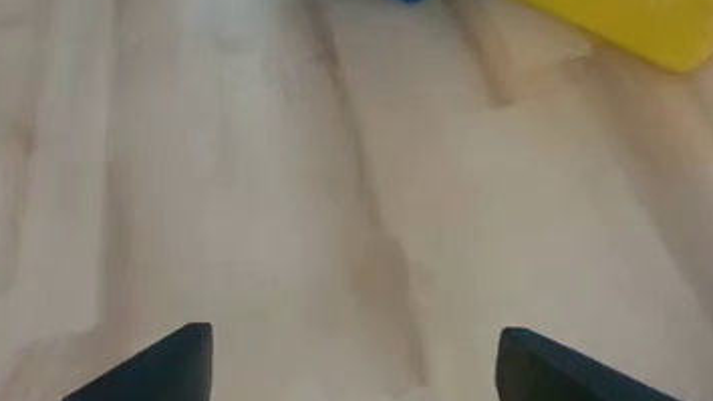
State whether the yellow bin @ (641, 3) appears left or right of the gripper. Right
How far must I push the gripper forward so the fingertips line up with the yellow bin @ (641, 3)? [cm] 23.5 cm
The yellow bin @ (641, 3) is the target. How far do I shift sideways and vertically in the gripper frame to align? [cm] 14.9 cm right, 5.1 cm up
